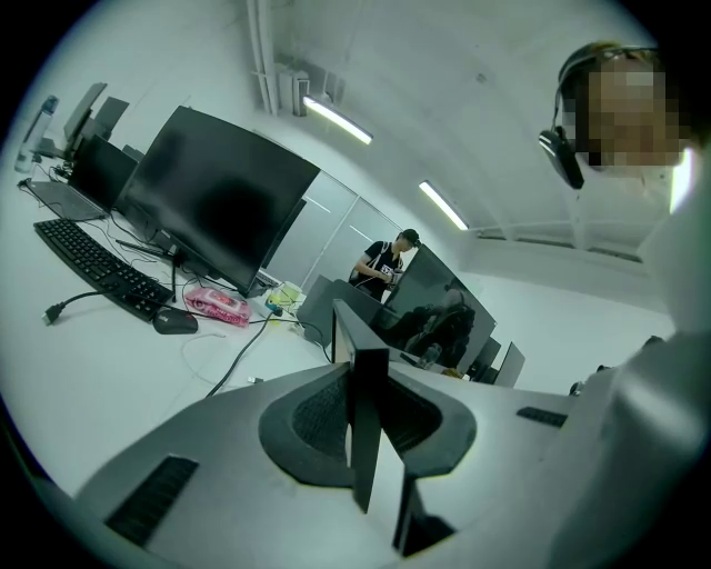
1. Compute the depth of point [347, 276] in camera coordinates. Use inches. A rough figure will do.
120 in
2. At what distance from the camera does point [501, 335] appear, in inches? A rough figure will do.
91 in
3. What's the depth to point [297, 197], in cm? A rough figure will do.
36 cm
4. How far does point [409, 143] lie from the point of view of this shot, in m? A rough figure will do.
2.45 m
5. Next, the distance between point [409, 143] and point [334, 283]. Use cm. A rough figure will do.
330 cm
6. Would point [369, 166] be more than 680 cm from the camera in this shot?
No
